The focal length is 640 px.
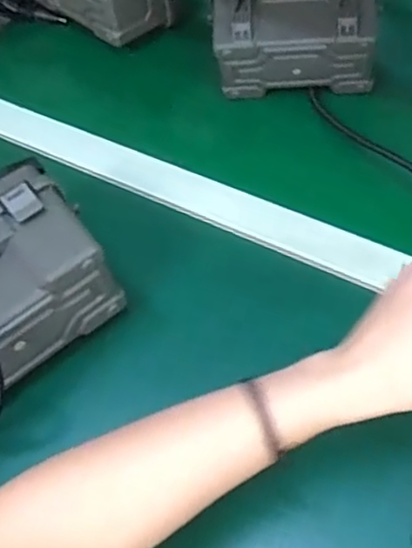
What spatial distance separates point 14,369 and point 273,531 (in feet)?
0.689

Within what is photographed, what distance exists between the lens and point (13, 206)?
0.473m

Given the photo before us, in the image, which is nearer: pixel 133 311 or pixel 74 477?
pixel 74 477

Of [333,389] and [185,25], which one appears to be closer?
[333,389]

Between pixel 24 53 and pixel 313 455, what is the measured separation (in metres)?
0.608

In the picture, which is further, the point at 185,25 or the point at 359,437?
the point at 185,25

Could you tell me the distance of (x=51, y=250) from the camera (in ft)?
1.535

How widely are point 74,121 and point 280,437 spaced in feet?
1.894

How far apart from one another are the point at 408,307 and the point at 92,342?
0.853 feet

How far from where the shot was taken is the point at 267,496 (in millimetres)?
445

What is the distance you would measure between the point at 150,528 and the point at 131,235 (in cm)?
25.9

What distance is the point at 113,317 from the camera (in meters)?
0.525

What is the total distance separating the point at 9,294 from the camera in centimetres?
46.1

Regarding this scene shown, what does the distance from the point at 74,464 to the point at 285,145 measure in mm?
541

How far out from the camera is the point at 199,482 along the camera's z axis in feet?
1.214

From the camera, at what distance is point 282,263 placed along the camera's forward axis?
52.6 centimetres

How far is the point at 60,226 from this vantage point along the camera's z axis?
0.473 m

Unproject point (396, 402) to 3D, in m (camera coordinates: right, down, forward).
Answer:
(0.110, 0.073, 0.365)

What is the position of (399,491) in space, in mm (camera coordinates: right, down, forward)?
(131, 145, 437)

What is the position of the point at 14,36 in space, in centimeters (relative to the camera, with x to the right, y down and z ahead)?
(-23.5, -29.7, 79.5)

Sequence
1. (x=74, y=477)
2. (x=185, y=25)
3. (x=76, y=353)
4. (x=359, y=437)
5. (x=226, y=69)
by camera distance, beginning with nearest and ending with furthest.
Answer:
(x=74, y=477) → (x=359, y=437) → (x=76, y=353) → (x=226, y=69) → (x=185, y=25)

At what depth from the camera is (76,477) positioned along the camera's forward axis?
0.359 metres

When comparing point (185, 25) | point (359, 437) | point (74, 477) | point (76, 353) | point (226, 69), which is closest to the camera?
point (74, 477)
